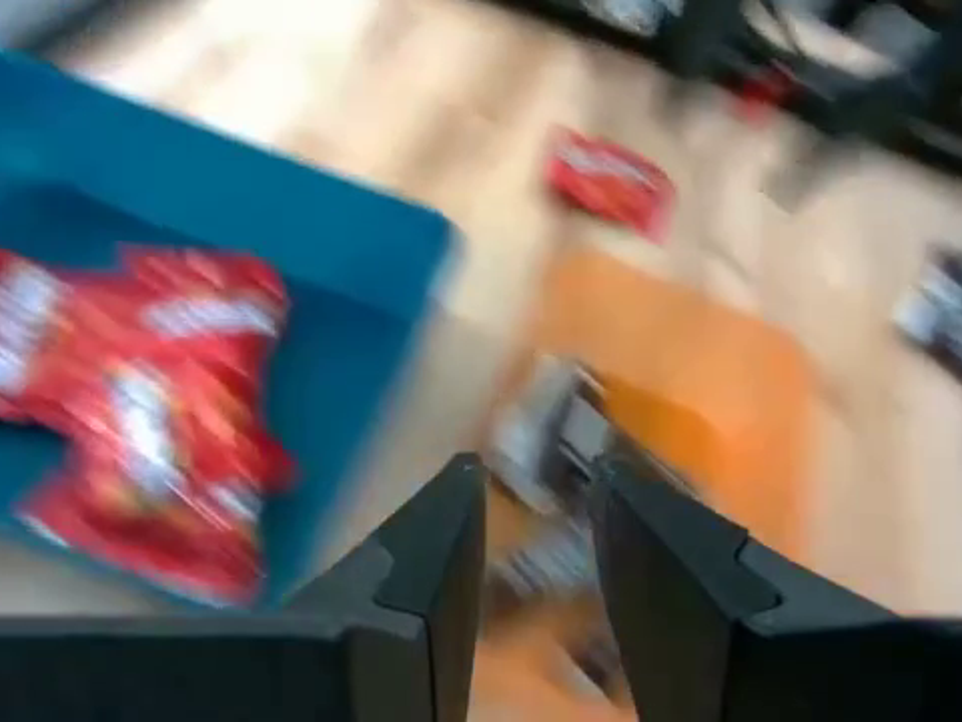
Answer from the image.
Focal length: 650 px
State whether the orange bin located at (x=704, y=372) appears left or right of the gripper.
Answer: right
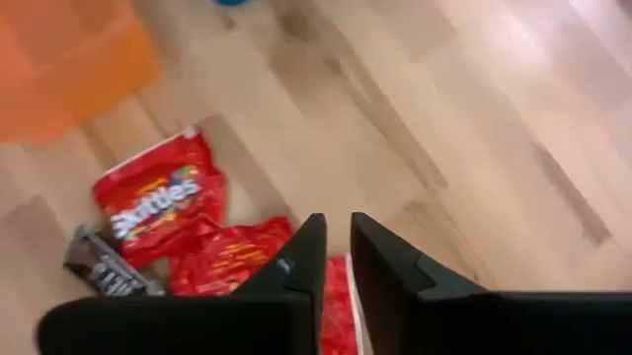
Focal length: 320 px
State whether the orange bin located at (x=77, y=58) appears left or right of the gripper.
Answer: left
